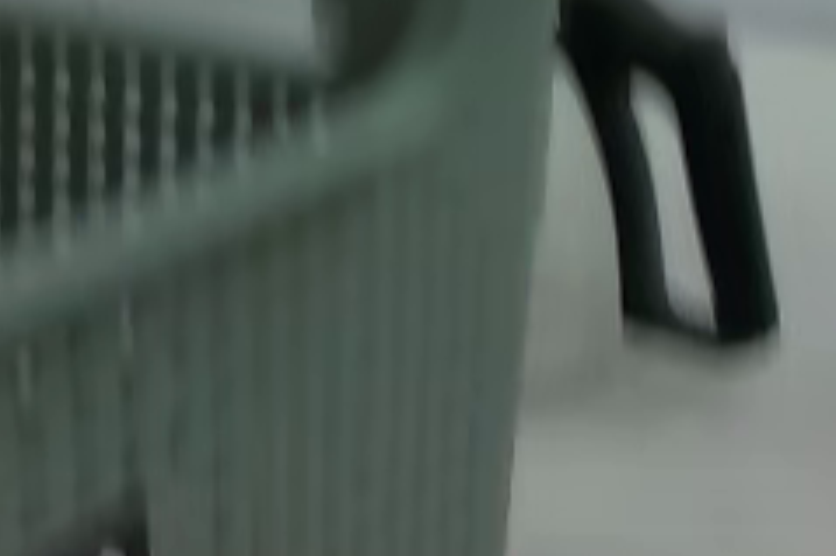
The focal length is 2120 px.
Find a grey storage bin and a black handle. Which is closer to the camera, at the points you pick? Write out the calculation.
Grey storage bin: at (19, 396), depth ≈ 26.1 cm
Black handle: at (617, 36), depth ≈ 55.3 cm
Comparison: 26.1 < 55.3
Closer: grey storage bin
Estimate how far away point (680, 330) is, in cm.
56.8
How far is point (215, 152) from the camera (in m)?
0.463
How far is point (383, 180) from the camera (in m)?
0.327
